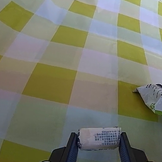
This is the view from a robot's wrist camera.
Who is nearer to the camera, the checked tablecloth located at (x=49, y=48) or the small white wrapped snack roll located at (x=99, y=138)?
small white wrapped snack roll
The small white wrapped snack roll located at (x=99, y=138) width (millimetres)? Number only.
17
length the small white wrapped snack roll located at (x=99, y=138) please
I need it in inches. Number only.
1.2
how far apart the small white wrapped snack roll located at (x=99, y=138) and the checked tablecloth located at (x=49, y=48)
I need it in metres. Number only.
0.165
